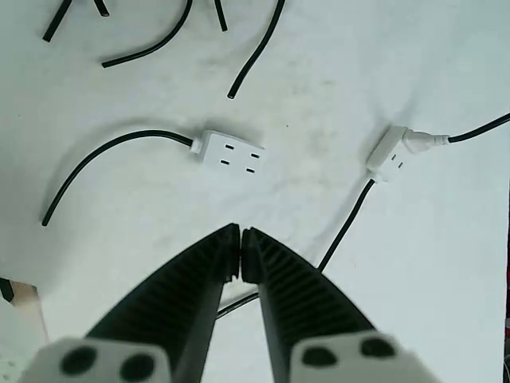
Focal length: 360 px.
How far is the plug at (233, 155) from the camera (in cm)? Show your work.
Actual span ≈ 5.3 cm
Edges: (193, 143), (262, 164)
Apparent span = √((262 − 193)² + (164 − 143)²) = 72 px
Distance = focal length × actual span ÷ apparent span = 360 × 5.3 ÷ 72 = 26.5 cm
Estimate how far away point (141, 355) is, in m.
0.073
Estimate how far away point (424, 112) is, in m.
0.338
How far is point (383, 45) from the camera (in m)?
0.310
